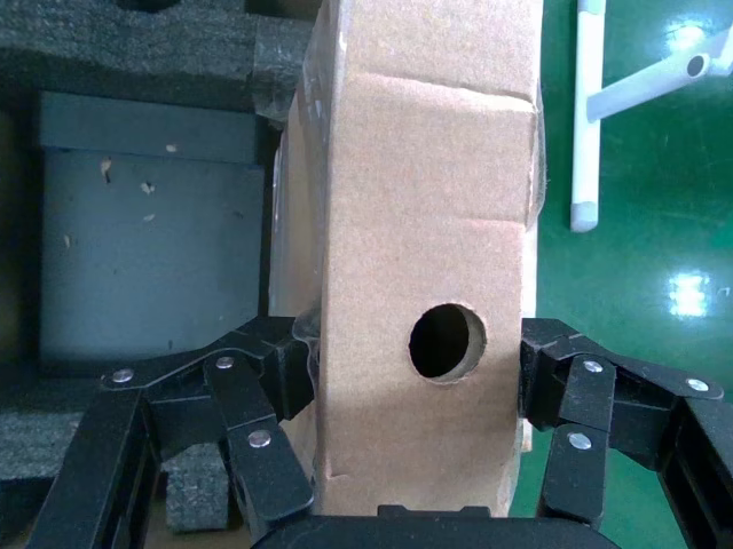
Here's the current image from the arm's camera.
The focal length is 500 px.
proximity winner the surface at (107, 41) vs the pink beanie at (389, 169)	no pink beanie in view
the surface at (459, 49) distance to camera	12 cm
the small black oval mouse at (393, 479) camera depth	not in view
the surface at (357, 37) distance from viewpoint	11 cm
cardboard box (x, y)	(423, 207)
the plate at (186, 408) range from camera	not in view
